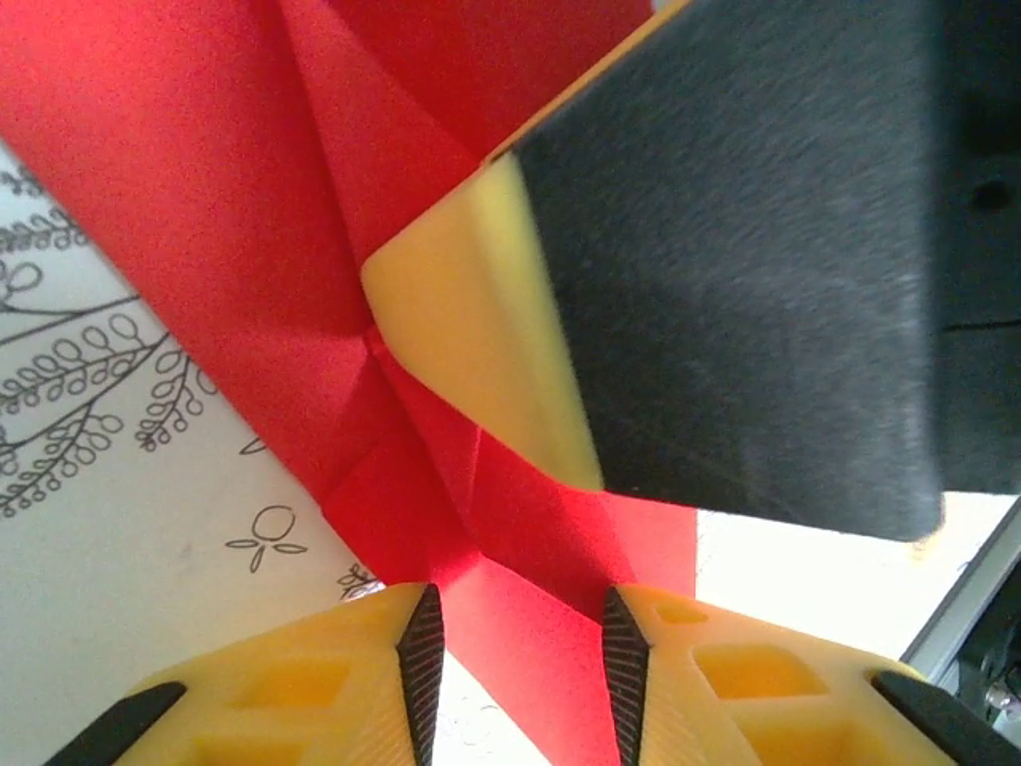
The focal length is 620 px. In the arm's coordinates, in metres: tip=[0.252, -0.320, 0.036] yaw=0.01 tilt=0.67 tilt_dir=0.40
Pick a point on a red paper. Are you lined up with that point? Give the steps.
Red paper: at (240, 208)
Where the gripper would land if lowered straight down: (462, 562)
Offset right in the picture ≈ -0.030 m
Offset up in the picture ≈ 0.059 m
Picture right, in the arm's axes = (cos(yaw), sin(yaw)) = (cos(0.01), sin(0.01)) = (1.000, 0.010)
Picture up, in the arm's axes = (-sin(yaw), cos(yaw)) = (-0.010, 1.000)
Move = offset right × picture right + offset up × picture up = -0.030 × (1.000, 0.010) + 0.059 × (-0.010, 1.000) = (-0.031, 0.059) m
New position = tip + move = (0.252, -0.320) + (-0.031, 0.059) = (0.221, -0.261) m
Distance to move = √((-0.031)² + 0.059²) = 0.067 m
Lined up (within 0.02 m)? 0.067 ≥ 0.02, so no
